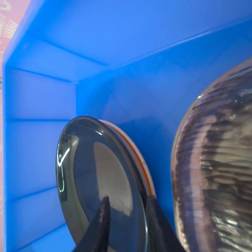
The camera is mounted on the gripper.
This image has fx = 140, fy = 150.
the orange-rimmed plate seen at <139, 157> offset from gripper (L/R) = Right: 10 millimeters
